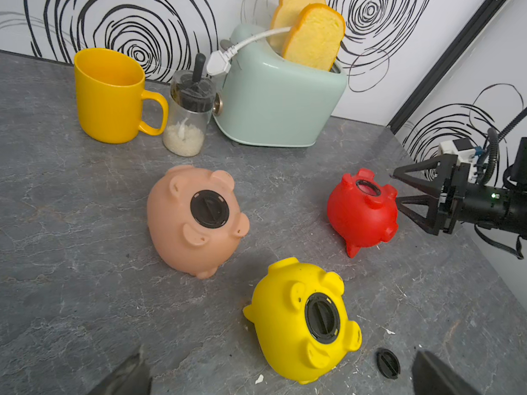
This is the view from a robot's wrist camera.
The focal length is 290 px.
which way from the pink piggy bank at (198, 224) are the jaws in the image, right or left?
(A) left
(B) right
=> B
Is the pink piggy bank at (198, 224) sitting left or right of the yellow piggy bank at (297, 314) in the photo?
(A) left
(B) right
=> A
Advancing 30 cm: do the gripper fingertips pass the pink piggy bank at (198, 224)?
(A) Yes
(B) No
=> A
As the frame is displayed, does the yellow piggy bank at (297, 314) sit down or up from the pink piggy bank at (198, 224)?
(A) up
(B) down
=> B
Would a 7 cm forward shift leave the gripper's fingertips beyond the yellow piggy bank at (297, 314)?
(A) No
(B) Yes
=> A
